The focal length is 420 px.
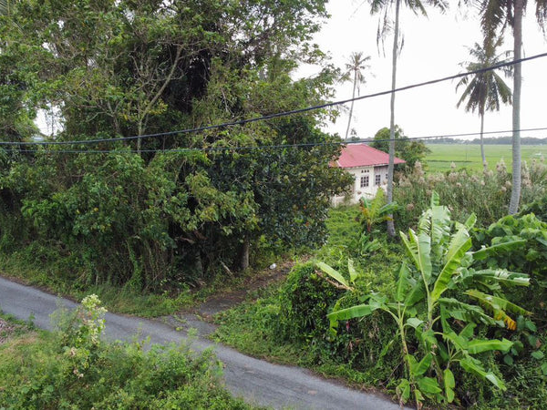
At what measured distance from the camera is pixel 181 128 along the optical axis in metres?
9.55

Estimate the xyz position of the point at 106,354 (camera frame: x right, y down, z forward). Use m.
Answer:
(-2.21, 1.98, 5.46)

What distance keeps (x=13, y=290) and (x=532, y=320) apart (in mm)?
10688

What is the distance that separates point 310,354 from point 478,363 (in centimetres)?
233

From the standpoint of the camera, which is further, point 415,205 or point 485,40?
point 415,205

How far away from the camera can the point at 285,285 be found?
290 inches

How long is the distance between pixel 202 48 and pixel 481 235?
6.38 meters

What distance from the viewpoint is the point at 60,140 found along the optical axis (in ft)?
32.8

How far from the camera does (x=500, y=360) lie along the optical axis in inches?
234

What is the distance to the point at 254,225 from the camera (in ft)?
30.0

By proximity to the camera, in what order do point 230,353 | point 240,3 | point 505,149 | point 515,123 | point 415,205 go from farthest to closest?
1. point 505,149
2. point 415,205
3. point 515,123
4. point 240,3
5. point 230,353

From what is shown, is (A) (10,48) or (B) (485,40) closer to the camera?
(A) (10,48)

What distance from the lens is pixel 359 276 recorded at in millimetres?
6929

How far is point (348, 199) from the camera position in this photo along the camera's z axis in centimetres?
2367

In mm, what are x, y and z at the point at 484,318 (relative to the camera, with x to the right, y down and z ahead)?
(2751, 1487, 5764)

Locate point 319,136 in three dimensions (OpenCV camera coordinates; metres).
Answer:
(1.14, -1.73, 10.75)

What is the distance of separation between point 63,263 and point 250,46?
723cm

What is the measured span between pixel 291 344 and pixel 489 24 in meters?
10.4

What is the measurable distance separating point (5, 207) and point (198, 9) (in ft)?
28.8

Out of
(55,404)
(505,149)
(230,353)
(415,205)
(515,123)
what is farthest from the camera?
(505,149)

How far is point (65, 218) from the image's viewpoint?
981 centimetres

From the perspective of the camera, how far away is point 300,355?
6.78m

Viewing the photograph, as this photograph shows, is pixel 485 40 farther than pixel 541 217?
Yes
